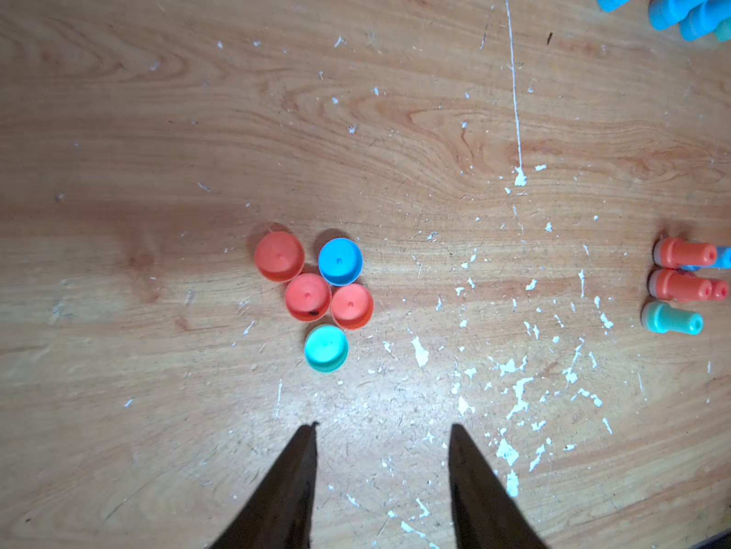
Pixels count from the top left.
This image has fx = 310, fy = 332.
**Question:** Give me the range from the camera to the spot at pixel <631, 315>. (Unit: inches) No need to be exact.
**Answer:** Approx. 10 inches.

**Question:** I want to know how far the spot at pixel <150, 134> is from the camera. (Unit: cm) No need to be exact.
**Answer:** Approx. 16 centimeters.

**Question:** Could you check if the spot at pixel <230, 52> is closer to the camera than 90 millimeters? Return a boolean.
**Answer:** False

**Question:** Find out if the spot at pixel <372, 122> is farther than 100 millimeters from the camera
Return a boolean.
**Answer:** True

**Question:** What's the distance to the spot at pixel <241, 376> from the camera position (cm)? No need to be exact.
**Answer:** Approx. 18 centimeters.

